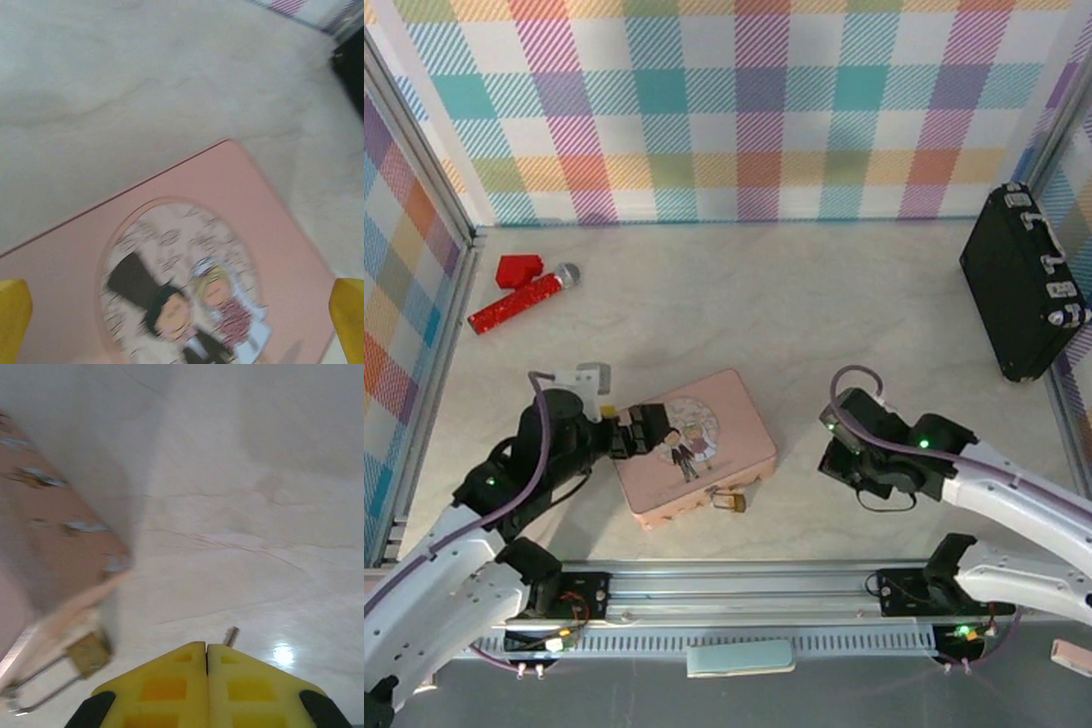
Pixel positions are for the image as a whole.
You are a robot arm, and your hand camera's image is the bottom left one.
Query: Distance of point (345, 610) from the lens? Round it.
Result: About 0.17 m.
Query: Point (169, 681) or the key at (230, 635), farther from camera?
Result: The key at (230, 635) is further away.
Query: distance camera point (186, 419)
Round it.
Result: 0.18 m from the camera.
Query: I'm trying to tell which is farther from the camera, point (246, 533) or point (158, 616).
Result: Point (158, 616) sits farther back.
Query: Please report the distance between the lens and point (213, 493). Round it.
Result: It's about 0.19 m away.
